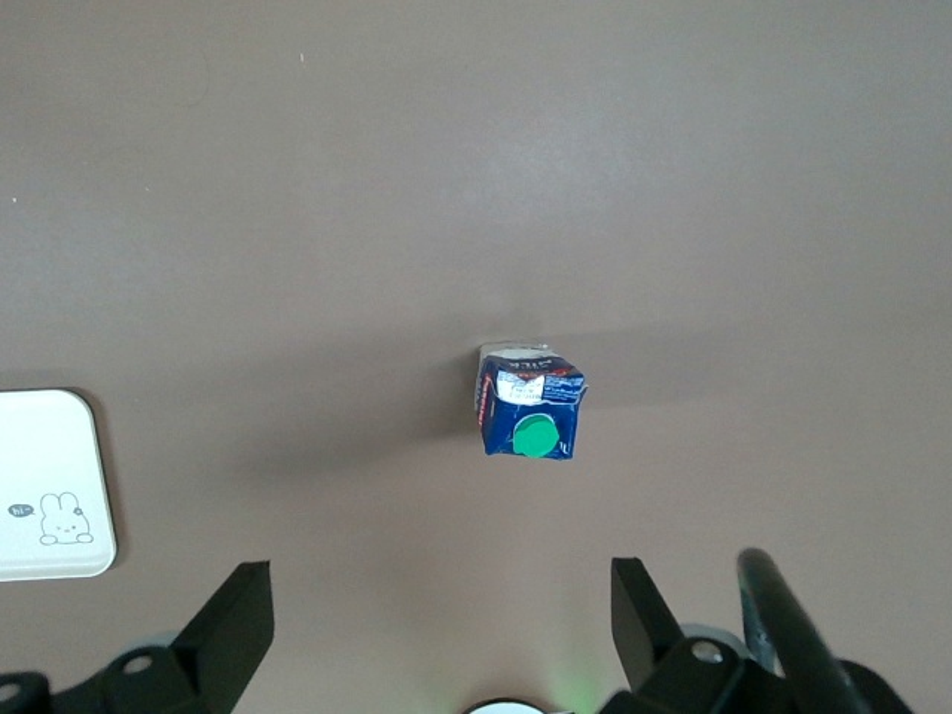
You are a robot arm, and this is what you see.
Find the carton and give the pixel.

(527, 403)

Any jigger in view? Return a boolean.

false

